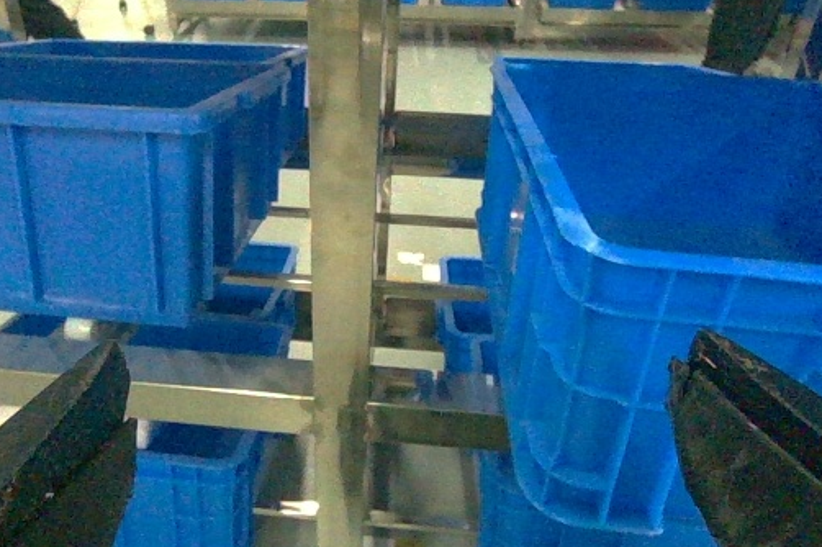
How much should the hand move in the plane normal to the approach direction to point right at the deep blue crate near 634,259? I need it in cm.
right 11.0 centimeters, down 8.7 centimeters

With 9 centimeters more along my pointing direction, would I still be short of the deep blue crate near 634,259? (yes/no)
yes

